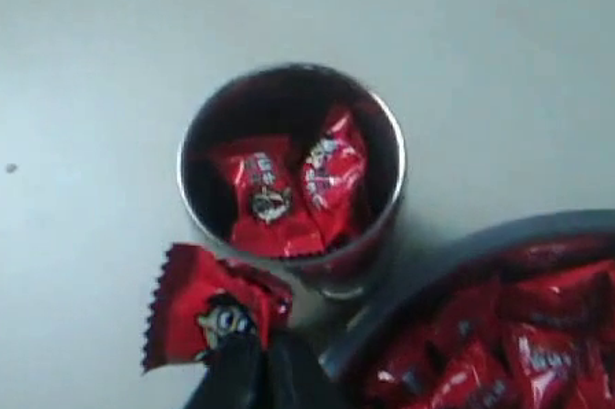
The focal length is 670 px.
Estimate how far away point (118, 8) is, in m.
0.320
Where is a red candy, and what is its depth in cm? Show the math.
Position in the image: (332, 170)
Edges: (301, 177), (363, 177)
Size in pixels = 363 - 301 = 62 px
Real size ≈ 2.0 cm
Distance from the camera = focal length · real size / size in pixels = 670 · 2.0 / 62 = 21.6 cm
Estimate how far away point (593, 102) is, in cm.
28.0
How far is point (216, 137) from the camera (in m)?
0.214
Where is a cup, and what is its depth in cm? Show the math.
Position in the image: (284, 99)
Edges: (189, 127), (398, 211)
Size in pixels = √((398 - 189)² + (211 - 127)²) = 225 px
Real size ≈ 6.7 cm
Distance from the camera = focal length · real size / size in pixels = 670 · 6.7 / 225 = 20.0 cm
